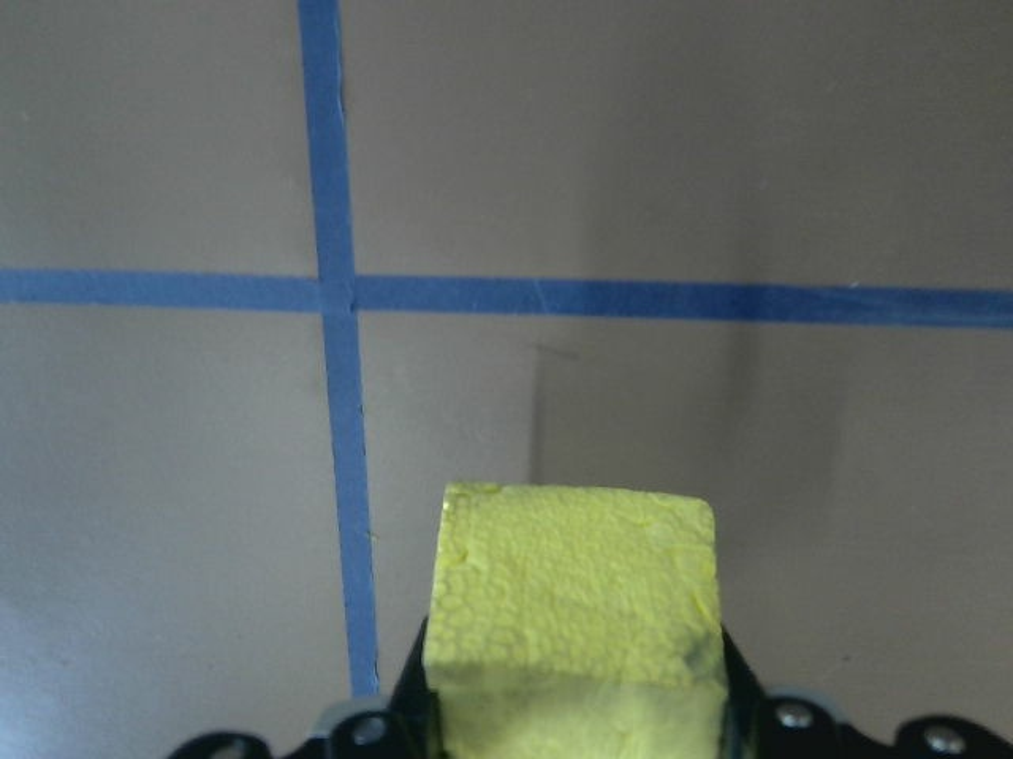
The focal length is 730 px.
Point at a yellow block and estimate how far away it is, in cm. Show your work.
Pixel: (575, 631)
Endpoints: (429, 621), (719, 621)
Size in pixels = 719 − 429 = 290 px
Actual size ≈ 5.3 cm
Depth = focal length × actual size / size in pixels = 730 × 5.3 / 290 = 13.3 cm
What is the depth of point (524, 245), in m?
0.182
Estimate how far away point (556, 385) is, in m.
0.194
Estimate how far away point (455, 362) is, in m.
0.195
